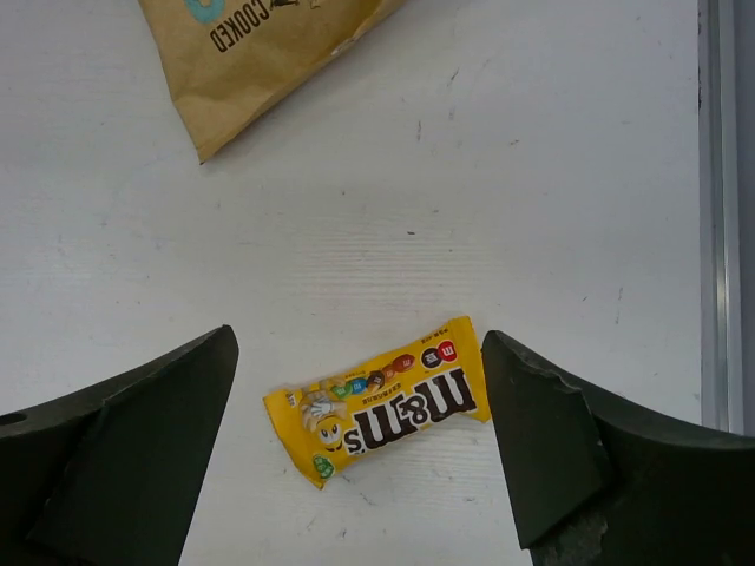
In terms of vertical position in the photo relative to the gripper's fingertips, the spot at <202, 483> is further down.
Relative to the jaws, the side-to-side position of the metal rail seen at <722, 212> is 23.8 cm to the right.
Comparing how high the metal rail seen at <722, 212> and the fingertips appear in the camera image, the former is higher.
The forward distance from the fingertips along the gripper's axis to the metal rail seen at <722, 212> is 15.5 cm.
